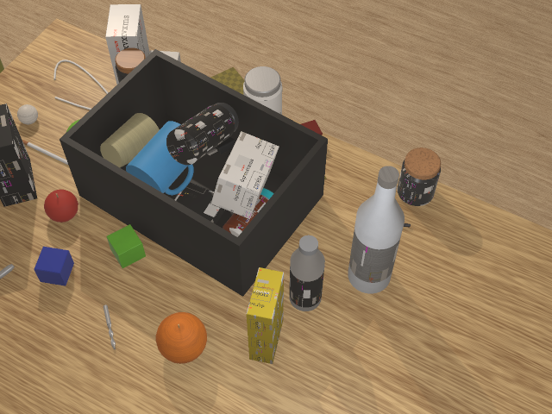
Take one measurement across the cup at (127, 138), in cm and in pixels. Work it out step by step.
Real size ≈ 5.3 cm
Edge pixels: (118, 129), (139, 150)
Size in the image = √((139 - 118)² + (150 - 129)²) = 30 px
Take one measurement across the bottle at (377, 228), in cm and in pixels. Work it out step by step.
Real size ≈ 7.1 cm
Edge pixels: (356, 224), (400, 234)
Size in the image = √((400 - 356)² + (234 - 224)²) = 45 px
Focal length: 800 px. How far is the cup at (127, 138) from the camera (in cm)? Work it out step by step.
Depth = focal length × real size / size in the image = 800 × 5.3 / 30 = 141.3 cm
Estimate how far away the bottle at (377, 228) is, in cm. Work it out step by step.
Depth = focal length × real size / size in the image = 800 × 7.1 / 45 = 126.2 cm
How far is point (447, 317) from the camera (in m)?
1.37
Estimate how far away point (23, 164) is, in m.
1.44
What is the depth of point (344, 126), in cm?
246.8
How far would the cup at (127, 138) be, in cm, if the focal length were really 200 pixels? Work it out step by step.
Depth = focal length × real size / size in the image = 200 × 5.3 / 30 = 35.3 cm
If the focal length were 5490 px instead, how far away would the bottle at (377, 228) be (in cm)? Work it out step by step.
Depth = focal length × real size / size in the image = 5490 × 7.1 / 45 = 866.2 cm
